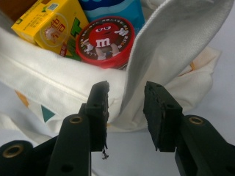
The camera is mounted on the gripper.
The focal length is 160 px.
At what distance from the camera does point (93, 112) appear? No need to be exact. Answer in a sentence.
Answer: Its depth is about 8 cm.
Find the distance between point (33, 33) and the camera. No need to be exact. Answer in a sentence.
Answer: The depth is 14 cm.
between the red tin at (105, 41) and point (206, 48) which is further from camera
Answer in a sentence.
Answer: Point (206, 48), it's more distant.
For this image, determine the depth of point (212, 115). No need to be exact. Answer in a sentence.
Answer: The depth is 19 cm.
